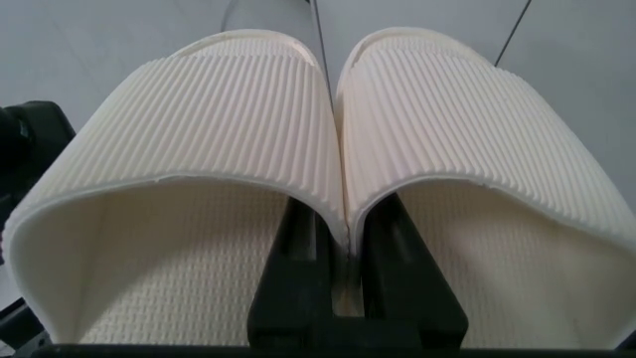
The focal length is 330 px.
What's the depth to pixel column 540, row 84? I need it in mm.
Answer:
283
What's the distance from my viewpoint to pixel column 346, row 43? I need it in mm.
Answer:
499
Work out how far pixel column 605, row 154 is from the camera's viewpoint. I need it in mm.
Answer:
276
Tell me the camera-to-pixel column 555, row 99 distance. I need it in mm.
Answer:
282
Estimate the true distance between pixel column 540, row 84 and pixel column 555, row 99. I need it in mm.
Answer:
19
